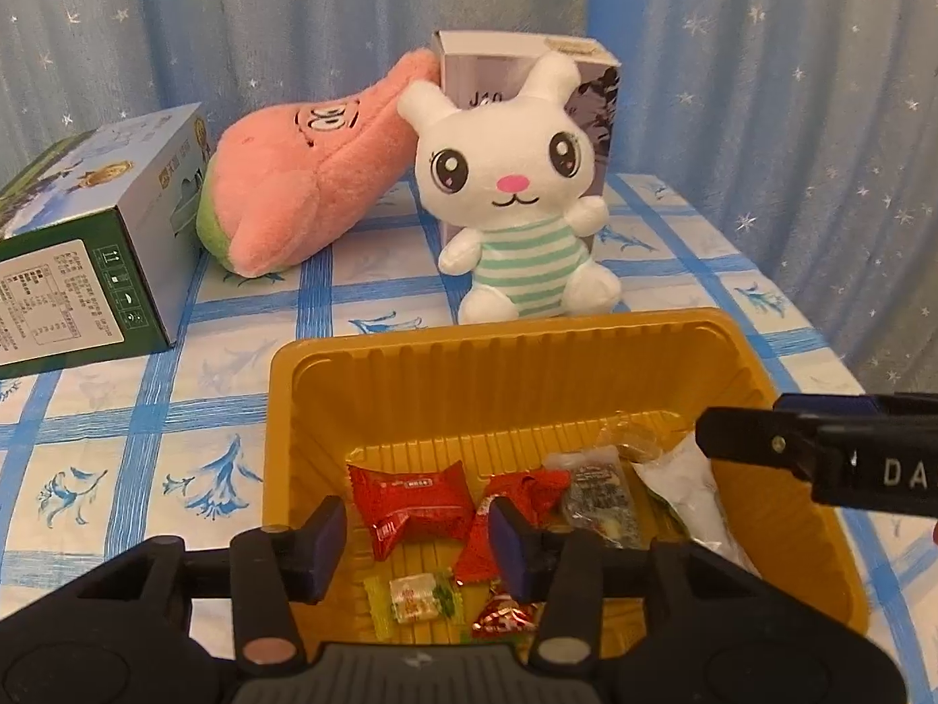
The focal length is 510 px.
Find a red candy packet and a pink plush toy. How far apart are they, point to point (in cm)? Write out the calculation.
Red candy packet: pixel (398, 504), depth ≈ 23.5 cm
Pink plush toy: pixel (294, 175), depth ≈ 34.7 cm
Difference in the image plane ≈ 22.9 cm
Depth difference = 34.7 - 23.5 = 11.2 cm
Straight-line distance = √(difference in the image plane² + depth difference²) = √(22.9² + 11.2²) = 25.5 cm
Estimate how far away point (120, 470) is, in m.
0.284
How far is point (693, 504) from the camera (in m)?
0.237
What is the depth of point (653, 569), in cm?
8.0
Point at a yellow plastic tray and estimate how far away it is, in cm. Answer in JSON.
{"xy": [496, 398], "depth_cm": 28.2}
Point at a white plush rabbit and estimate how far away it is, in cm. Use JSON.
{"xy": [507, 172], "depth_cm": 29.0}
